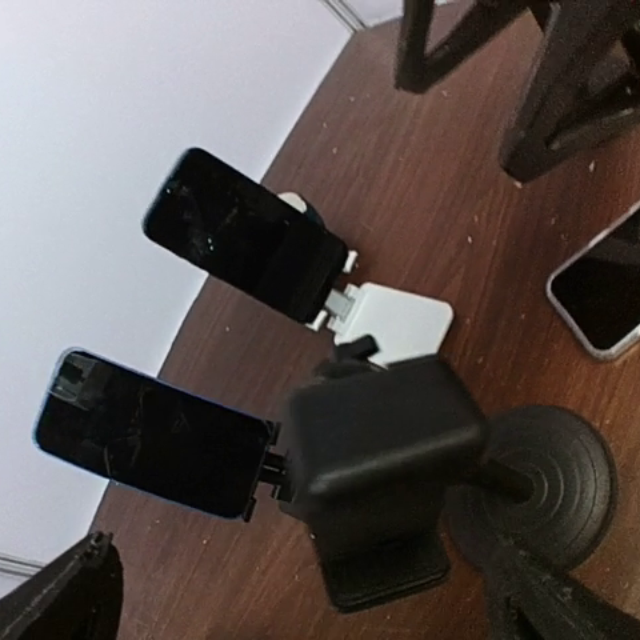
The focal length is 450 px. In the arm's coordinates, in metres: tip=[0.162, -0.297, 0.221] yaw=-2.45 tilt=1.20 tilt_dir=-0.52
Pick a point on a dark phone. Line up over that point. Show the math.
Dark phone: at (211, 214)
Where the gripper would land: (372, 572)
Error right in the picture ≈ -0.100 m
Error up in the picture ≈ 0.223 m
Picture right, in the arm's axes = (cos(yaw), sin(yaw)) = (cos(-2.45), sin(-2.45)) = (-0.770, -0.638)
Picture up, in the arm's axes = (-sin(yaw), cos(yaw)) = (0.638, -0.770)
Move = error right × picture right + error up × picture up = -0.100 × (-0.770, -0.638) + 0.223 × (0.638, -0.770) = (0.219, -0.108) m
Target = tip + move = (0.162, -0.297) + (0.219, -0.108) = (0.381, -0.405) m
Distance to move = √(0.219² + (-0.108)²) = 0.244 m
Lined up already (within 0.02 m)? 0.244 ≥ 0.02, so no
